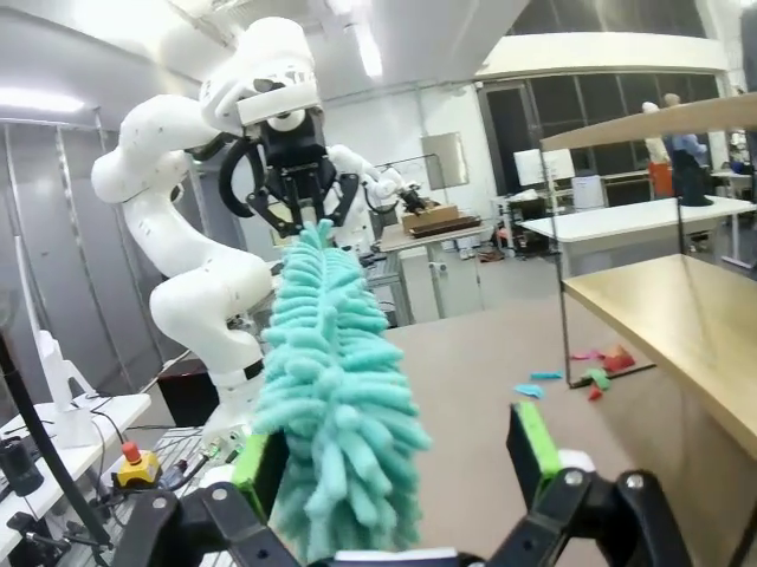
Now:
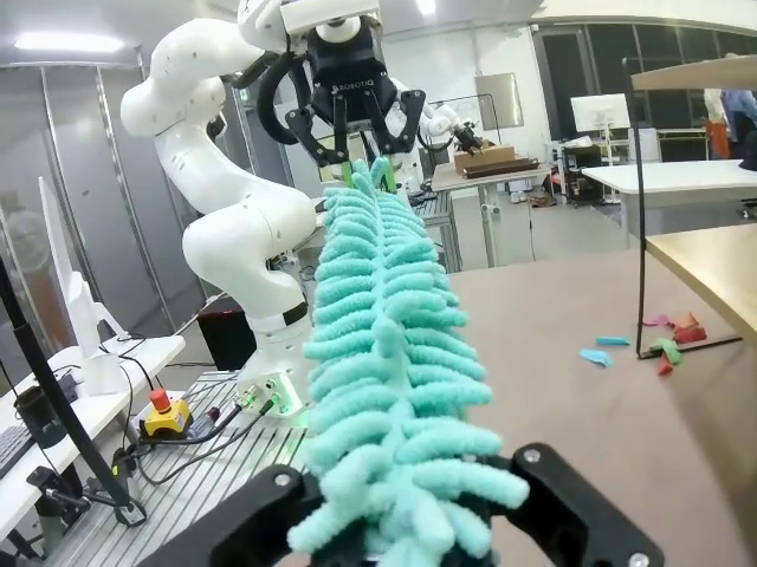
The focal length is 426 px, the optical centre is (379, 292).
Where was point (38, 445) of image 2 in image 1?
[15, 493]
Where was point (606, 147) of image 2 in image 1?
[551, 198]
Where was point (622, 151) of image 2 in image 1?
[568, 201]
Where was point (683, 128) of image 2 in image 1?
[627, 172]
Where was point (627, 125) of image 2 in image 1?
[571, 175]
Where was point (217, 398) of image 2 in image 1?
[183, 452]
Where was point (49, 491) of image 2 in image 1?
[29, 535]
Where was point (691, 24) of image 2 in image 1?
[630, 69]
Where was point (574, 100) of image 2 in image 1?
[517, 155]
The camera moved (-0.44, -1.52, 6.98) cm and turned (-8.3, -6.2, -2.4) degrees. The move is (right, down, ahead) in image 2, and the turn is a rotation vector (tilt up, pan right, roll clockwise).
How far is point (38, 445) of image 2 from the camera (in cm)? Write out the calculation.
Same point in image 1: (15, 493)
Lens distortion: too large to triangulate
Estimated depth ≈ 61.3 cm
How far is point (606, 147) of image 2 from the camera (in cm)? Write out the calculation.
Same point in image 1: (551, 198)
Lens distortion: too large to triangulate
Estimated depth ≈ 472.4 cm
